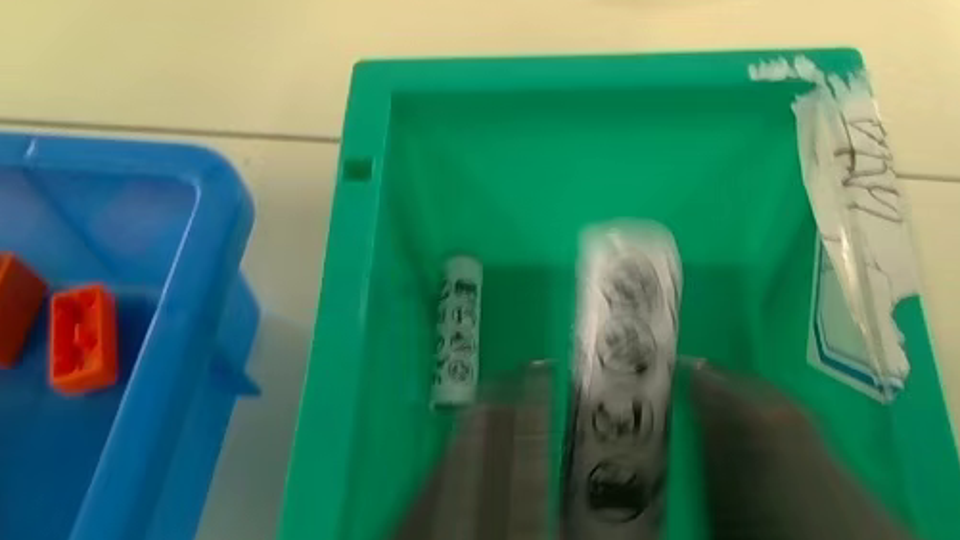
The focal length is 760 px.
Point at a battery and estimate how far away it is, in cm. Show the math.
Position in the image: (631, 272)
Opposite edges: (570, 405), (667, 412)
Size in pixels = sqrt((667 - 570)^2 + (412 - 405)^2) = 97 px
True size: about 1.3 cm
Depth = focal length * true size / size in pixels = 760 * 1.3 / 97 = 10.2 cm
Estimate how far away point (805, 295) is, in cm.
17.7
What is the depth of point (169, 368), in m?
0.17
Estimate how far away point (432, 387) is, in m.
0.21
